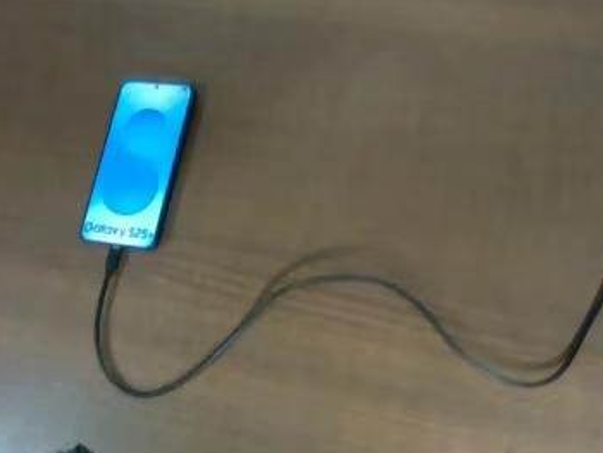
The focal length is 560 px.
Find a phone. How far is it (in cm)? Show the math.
Pixel: (147, 133)
Edge pixels: (117, 245), (159, 83)
Span in the image = sqrt((159 - 117)**2 + (245 - 83)**2) = 167 px
Actual span ~ 15.7 cm
Depth = focal length * actual span / span in the image = 560 * 15.7 / 167 = 52.6 cm
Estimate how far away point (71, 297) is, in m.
0.492
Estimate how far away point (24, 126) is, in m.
0.540
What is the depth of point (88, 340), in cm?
48.1
